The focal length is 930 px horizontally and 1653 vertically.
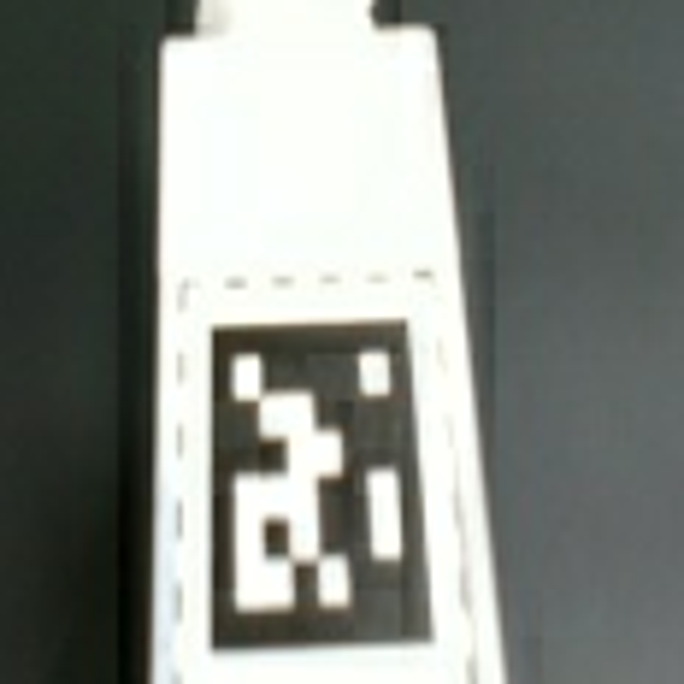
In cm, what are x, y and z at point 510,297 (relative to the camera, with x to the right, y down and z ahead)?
(2.7, -0.4, 15.5)

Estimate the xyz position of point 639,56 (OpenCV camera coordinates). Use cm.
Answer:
(5.3, -2.9, 17.3)

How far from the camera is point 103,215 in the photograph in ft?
0.50

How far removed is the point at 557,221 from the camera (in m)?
0.16

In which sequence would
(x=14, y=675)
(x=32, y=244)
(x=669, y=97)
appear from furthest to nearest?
(x=669, y=97) > (x=32, y=244) > (x=14, y=675)

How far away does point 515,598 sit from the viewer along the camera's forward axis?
0.454 ft

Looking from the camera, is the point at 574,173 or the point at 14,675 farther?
the point at 574,173

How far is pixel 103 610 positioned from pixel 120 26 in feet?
0.21

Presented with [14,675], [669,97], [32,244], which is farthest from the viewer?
[669,97]

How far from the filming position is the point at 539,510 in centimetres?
14.3

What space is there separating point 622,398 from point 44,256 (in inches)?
3.66

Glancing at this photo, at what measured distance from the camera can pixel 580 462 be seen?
0.15 m

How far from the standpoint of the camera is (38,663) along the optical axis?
128 mm

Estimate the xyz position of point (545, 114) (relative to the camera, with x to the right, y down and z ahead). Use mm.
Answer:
(35, -22, 167)

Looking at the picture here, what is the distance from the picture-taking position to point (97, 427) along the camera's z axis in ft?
0.46

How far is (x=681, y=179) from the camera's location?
0.17m

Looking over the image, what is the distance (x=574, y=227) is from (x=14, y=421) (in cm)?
9.3

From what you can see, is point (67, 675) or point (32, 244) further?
point (32, 244)

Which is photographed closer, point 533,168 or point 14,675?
point 14,675

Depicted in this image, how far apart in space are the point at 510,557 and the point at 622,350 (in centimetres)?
2.9

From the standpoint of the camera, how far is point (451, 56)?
6.72 inches

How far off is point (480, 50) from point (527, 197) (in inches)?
0.78
